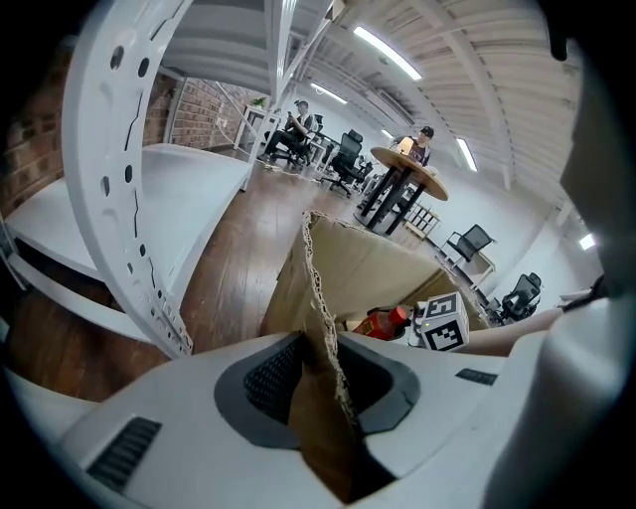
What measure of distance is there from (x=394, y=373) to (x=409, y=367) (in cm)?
1.0

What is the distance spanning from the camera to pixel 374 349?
7.3cm

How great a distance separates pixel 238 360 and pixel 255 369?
0.037ft

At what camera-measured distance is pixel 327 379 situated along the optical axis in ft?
0.27

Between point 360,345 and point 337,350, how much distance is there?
1.6cm

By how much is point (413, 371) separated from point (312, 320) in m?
0.07

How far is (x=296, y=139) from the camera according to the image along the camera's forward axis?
2.35 meters

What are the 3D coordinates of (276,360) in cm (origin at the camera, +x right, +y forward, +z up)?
(-2.3, 7.2, -6.0)

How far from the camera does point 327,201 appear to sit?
172.2 centimetres

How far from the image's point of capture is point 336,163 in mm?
2407

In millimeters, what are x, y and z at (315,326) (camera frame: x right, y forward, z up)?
(-2, 98, -51)

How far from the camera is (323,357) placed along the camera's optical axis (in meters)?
0.09

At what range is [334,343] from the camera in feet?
0.28

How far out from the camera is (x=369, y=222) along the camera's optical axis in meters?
1.67

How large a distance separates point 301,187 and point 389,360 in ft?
6.06

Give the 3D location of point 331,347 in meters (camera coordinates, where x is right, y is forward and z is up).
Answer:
(0.009, 0.085, -0.060)

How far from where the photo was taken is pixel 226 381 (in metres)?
0.04
